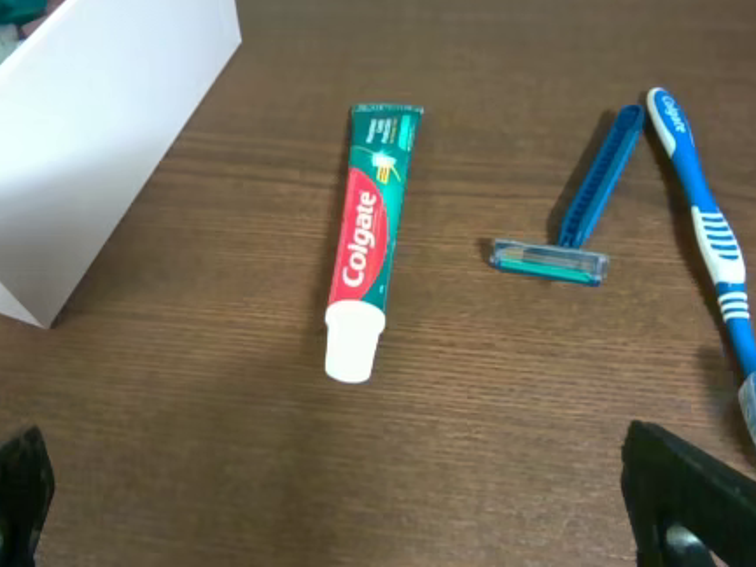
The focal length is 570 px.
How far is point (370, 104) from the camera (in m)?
0.28
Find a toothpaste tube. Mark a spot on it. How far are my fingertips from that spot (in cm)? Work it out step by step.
Where the fingertips would meet: at (321, 458), depth ≈ 9.5 cm
Toothpaste tube: at (384, 121), depth ≈ 26.0 cm
Ahead = object depth − fingertip depth = 26.0 − 9.5 = 16.5 cm
Right of the fingertips ≈ 2.9 cm
Down from the fingertips ≈ -9.4 cm
Total distance = √(ahead² + right² + down²) = √(16.5² + 2.9² + (-9.4)²) = 19.2 cm
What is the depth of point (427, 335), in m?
0.21
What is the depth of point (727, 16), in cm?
32.2
